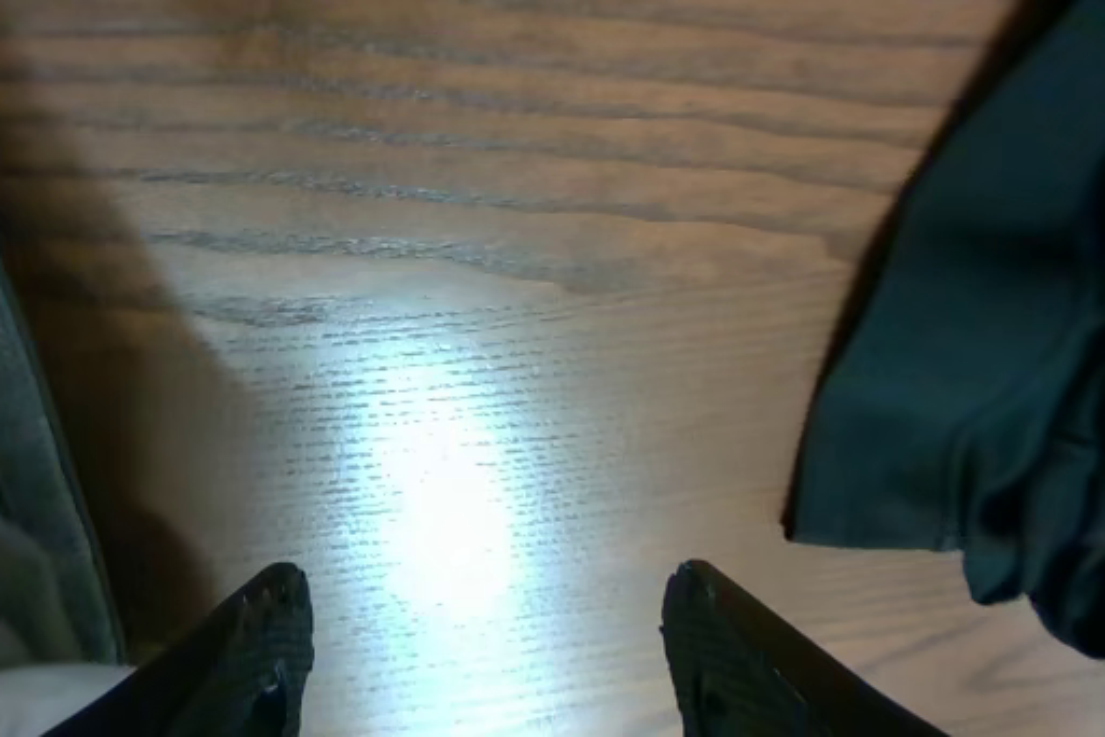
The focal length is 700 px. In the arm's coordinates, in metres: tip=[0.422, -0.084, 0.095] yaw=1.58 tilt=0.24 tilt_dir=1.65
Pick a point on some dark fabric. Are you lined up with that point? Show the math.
Dark fabric: at (989, 442)
Spot straight below the gripper: (396, 315)
Gap right in the image ≈ 0.210 m
Gap up in the image ≈ -0.066 m
Image right, in the arm's axes = (cos(yaw), sin(yaw)) = (cos(1.58), sin(1.58)) = (-0.009, 1.000)
Image up, in the arm's axes = (-sin(yaw), cos(yaw)) = (-1.000, -0.009)
Move = gap right × image right + gap up × image up = 0.210 × (-0.009, 1.000) + (-0.066) × (-1.000, -0.009) = (0.064, 0.211) m
New position = tip + move = (0.422, -0.084) + (0.064, 0.211) = (0.486, 0.127) m
Distance to move = √(0.064² + 0.211²) = 0.220 m
Lined up (within 0.02 m)? 0.220 ≥ 0.02, so no
